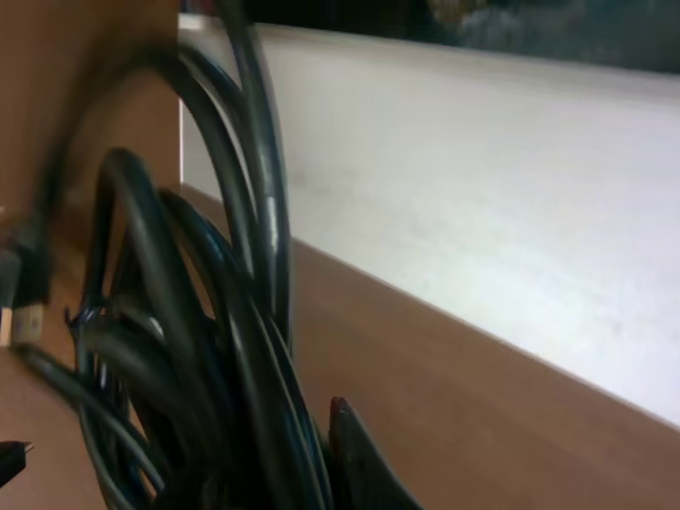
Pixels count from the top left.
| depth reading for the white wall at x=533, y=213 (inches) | 25.2 |
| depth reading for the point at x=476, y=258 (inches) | 28.0 |
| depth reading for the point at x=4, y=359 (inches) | 21.0 |
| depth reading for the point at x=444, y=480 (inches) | 19.1 |
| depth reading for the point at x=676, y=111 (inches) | 20.4 |
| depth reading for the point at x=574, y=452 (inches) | 21.5 |
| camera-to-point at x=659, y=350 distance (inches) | 23.4 |
